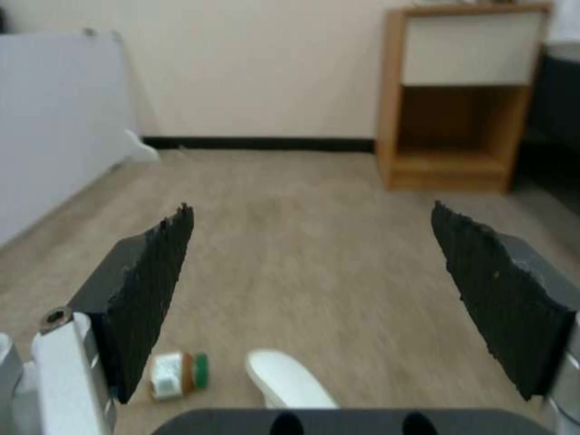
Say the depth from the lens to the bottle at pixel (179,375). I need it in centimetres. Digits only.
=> 49.1
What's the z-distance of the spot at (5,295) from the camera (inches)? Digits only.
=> 27.1
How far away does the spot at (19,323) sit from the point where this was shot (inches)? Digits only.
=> 25.2
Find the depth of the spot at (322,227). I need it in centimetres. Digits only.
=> 88.2
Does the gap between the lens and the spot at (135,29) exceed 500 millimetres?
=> yep
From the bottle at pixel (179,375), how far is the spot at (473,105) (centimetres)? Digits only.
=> 125.1
